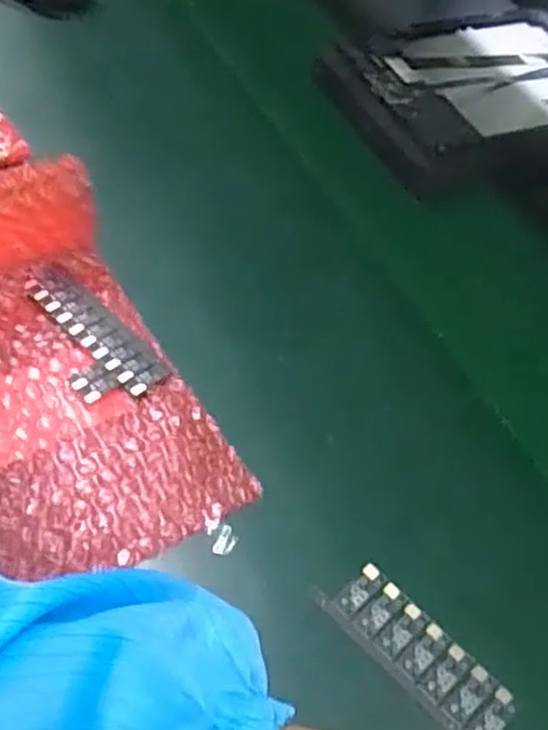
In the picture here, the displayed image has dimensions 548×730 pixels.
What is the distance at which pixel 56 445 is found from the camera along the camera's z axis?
35.3cm

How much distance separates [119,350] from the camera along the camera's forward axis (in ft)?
1.257

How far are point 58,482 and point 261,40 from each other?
19.84 inches

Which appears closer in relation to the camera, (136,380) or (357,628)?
(357,628)

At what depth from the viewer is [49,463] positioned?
1.140 ft

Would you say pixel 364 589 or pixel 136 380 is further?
pixel 136 380

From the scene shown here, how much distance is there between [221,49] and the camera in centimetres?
70.9

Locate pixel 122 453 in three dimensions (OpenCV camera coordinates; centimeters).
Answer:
(-7.1, 4.2, 35.6)

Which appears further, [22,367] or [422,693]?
[22,367]

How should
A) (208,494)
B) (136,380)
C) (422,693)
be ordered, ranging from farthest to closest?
(136,380)
(208,494)
(422,693)

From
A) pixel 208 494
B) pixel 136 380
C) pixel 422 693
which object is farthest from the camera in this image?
pixel 136 380

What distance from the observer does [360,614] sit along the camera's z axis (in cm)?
30.7

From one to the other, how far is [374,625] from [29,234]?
255 mm

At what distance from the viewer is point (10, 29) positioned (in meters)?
0.634

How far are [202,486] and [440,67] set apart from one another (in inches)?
14.68

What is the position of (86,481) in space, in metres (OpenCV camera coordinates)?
(-0.085, 0.054, 0.344)

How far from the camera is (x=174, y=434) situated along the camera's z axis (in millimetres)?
359

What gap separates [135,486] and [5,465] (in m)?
0.059

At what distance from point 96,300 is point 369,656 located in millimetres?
228

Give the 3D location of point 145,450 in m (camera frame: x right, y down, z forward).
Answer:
(-0.061, 0.041, 0.356)

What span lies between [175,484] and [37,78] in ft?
1.557

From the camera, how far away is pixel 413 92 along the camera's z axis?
53.5 cm

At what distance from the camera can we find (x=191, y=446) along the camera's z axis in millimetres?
355
